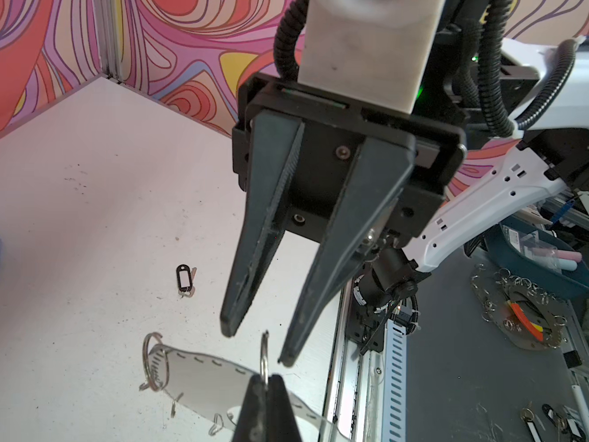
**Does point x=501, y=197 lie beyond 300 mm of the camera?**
Yes

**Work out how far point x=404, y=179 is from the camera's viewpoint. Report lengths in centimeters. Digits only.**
12.1

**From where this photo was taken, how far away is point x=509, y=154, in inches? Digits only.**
16.6

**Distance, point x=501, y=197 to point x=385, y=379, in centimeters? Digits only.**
31.5

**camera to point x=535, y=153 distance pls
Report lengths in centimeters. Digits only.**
40.1

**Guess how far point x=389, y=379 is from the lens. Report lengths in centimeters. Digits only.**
51.5

